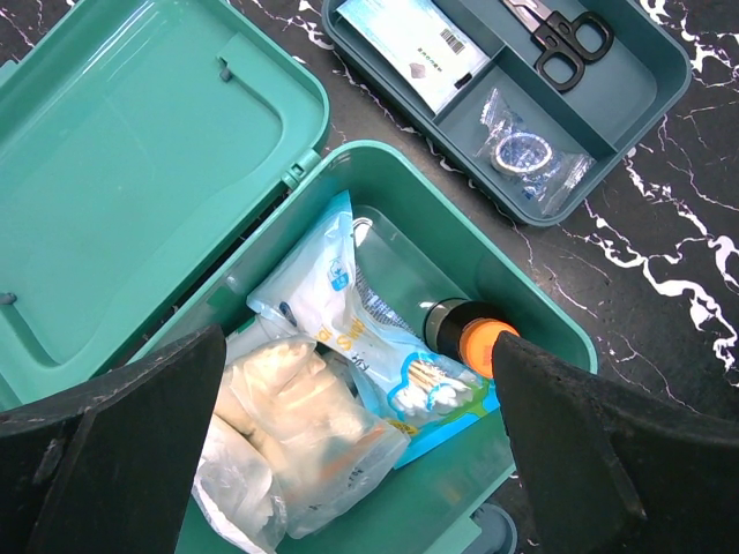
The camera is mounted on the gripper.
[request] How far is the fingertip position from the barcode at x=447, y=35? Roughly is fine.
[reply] Around 26 centimeters, I'd say.
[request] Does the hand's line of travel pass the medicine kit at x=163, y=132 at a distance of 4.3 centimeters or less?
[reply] No
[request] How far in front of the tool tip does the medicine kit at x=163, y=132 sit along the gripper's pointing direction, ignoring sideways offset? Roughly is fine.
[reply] Still 13 centimeters.
